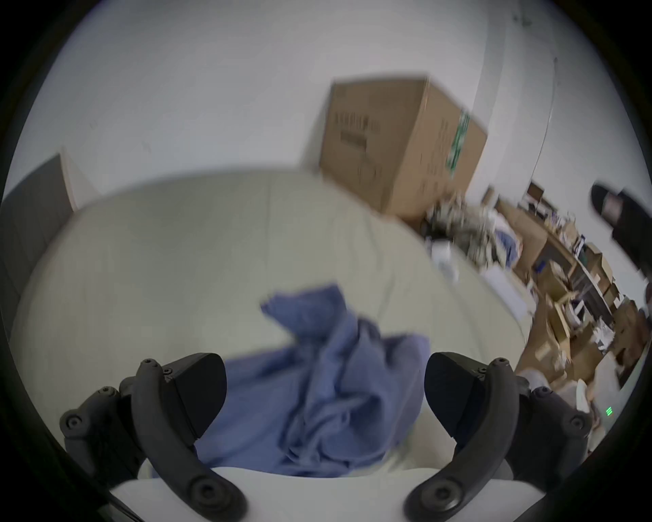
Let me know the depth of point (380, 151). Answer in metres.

0.585 m

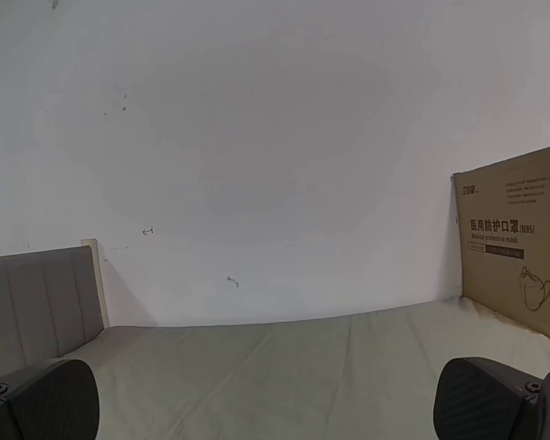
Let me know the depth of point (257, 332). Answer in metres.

1.032 m

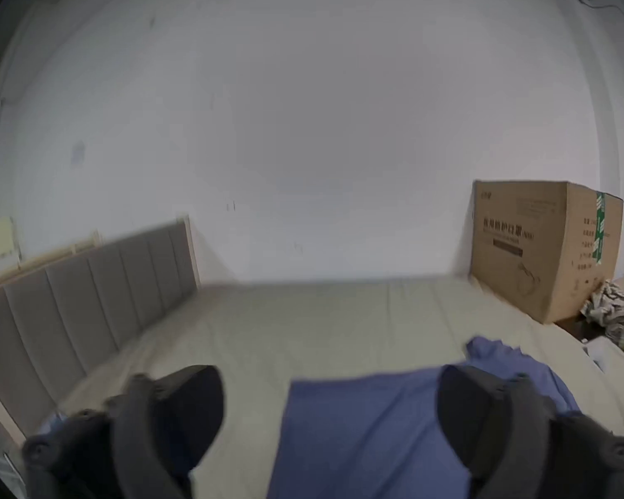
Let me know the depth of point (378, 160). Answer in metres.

1.035 m

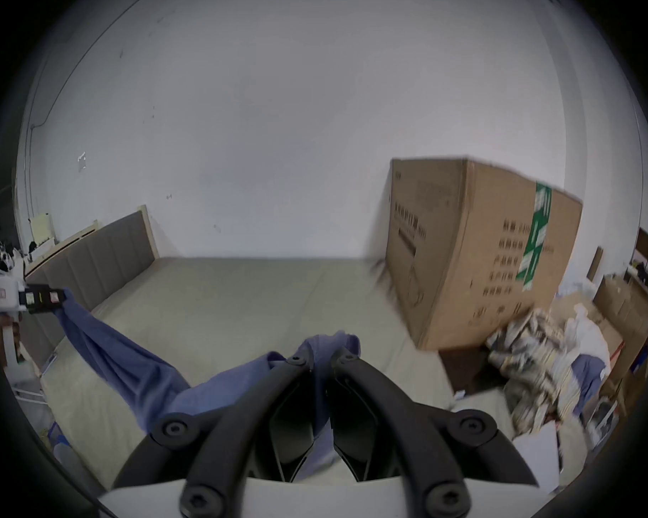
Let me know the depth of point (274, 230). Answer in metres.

1.032 m

